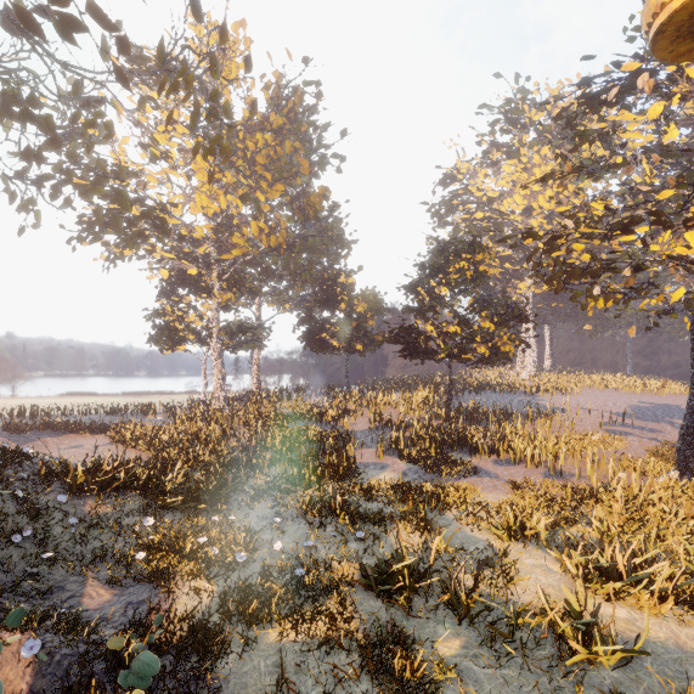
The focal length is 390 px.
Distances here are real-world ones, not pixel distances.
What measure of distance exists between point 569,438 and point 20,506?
23970 mm

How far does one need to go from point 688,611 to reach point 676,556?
361 centimetres

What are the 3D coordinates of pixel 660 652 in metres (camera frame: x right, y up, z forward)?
(5.48, -5.35, 6.93)

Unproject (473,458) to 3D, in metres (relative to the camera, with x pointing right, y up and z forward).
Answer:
(6.28, -5.60, 19.62)

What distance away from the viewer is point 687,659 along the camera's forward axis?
679 cm

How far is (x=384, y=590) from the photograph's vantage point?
8.34 metres

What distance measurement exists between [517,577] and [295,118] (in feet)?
111

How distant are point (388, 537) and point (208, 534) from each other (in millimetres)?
5150

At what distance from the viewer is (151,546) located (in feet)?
32.7

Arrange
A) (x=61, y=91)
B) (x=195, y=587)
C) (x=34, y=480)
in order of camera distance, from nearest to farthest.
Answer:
(x=195, y=587)
(x=34, y=480)
(x=61, y=91)

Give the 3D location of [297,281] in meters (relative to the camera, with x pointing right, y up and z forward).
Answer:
(-5.25, 6.79, 40.31)

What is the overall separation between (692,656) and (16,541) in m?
13.4

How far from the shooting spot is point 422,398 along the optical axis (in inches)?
1299

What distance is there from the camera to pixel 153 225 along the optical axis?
2571cm

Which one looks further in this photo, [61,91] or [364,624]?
[61,91]

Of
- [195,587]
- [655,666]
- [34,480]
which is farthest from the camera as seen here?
[34,480]

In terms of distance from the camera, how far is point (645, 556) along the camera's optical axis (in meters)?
9.30

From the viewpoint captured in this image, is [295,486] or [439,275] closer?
[295,486]

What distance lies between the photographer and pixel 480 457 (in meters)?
19.3

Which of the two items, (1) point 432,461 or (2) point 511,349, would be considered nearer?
(1) point 432,461

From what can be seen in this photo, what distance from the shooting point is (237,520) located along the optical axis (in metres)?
12.0

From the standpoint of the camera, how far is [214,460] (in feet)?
59.7

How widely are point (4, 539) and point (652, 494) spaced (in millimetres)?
19695
